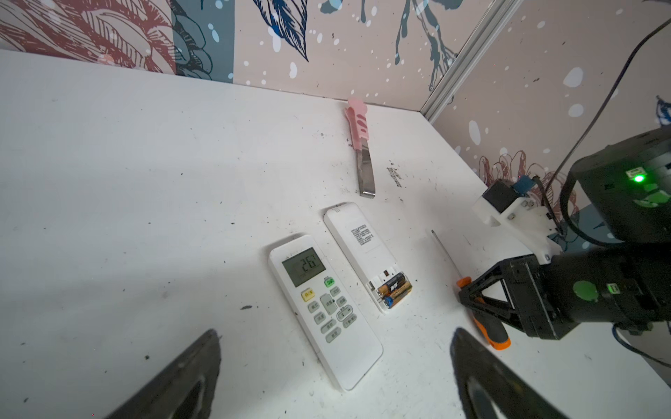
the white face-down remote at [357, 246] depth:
0.275m.
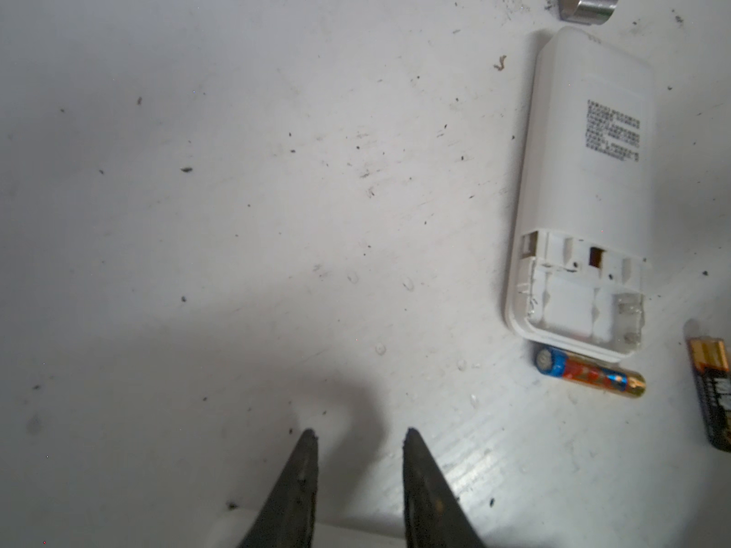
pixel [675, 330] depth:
0.139m.
